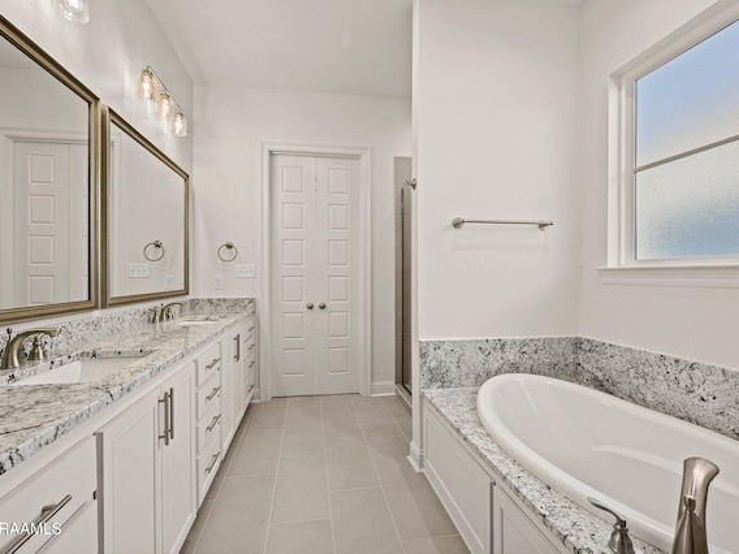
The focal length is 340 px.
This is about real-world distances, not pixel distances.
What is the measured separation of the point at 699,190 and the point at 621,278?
513mm

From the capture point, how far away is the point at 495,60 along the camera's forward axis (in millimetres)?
2058

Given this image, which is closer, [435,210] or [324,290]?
[435,210]

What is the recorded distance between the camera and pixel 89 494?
32.0 inches

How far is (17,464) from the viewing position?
0.59 m

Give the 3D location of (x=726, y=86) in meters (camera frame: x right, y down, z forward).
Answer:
(1.49, -0.80, 1.47)

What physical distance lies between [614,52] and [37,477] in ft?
9.35

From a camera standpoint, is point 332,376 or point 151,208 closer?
point 151,208

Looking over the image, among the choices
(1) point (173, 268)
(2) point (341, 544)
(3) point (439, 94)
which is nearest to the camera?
(2) point (341, 544)

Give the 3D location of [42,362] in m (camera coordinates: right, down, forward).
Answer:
(-1.14, 0.30, 1.17)

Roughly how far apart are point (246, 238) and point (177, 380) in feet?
6.23

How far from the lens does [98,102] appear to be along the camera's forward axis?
162 cm

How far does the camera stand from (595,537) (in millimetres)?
837

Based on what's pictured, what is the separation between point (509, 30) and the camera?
2078 millimetres

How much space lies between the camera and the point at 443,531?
5.08 feet

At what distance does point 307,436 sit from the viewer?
2.42 meters

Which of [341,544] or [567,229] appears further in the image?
[567,229]

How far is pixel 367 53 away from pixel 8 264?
2.55 metres

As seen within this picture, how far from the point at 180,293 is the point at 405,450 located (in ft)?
6.67

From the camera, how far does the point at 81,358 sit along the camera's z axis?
1.33m

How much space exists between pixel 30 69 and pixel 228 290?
1992mm

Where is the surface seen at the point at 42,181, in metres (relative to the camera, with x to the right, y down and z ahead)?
(-1.27, -0.37, 1.30)

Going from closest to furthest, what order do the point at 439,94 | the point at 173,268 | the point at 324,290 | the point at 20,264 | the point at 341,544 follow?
the point at 20,264
the point at 341,544
the point at 439,94
the point at 173,268
the point at 324,290
